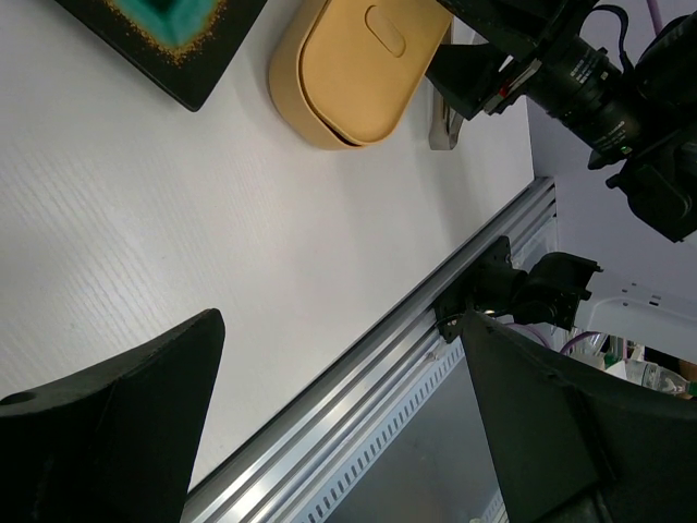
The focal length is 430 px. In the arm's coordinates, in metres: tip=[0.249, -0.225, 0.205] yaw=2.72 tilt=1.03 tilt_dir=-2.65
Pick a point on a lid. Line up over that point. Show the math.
Lid: pixel (368, 49)
Going straight down, the gripper lands at: (142, 267)
Gap right in the picture ~ 0.162 m
Gap up in the picture ~ 0.170 m
Picture right, in the arm's axes = (cos(yaw), sin(yaw)) = (cos(2.72), sin(2.72)) = (-0.912, 0.409)
Picture up, in the arm's axes = (-sin(yaw), cos(yaw)) = (-0.409, -0.912)
Move = gap right * picture right + gap up * picture up = 0.162 * (-0.912, 0.409) + 0.170 * (-0.409, -0.912) = (-0.217, -0.089) m
New position = tip + move = (0.249, -0.225) + (-0.217, -0.089) = (0.032, -0.314) m
Distance to move = sqrt((-0.217)**2 + (-0.089)**2) = 0.235 m
Already lined up (within 0.02 m)? 0.235 >= 0.02, so no
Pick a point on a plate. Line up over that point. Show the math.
Plate: pixel (182, 43)
Going straight down, the gripper lands at: (142, 267)
Gap right in the picture ~ 0.024 m
Gap up in the picture ~ 0.145 m
Picture right, in the arm's axes = (cos(yaw), sin(yaw)) = (cos(2.72), sin(2.72)) = (-0.912, 0.409)
Picture up, in the arm's axes = (-sin(yaw), cos(yaw)) = (-0.409, -0.912)
Move = gap right * picture right + gap up * picture up = 0.024 * (-0.912, 0.409) + 0.145 * (-0.409, -0.912) = (-0.081, -0.122) m
New position = tip + move = (0.249, -0.225) + (-0.081, -0.122) = (0.168, -0.347) m
Distance to move = sqrt((-0.081)**2 + (-0.122)**2) = 0.146 m
Already lined up (within 0.02 m)? 0.146 >= 0.02, so no
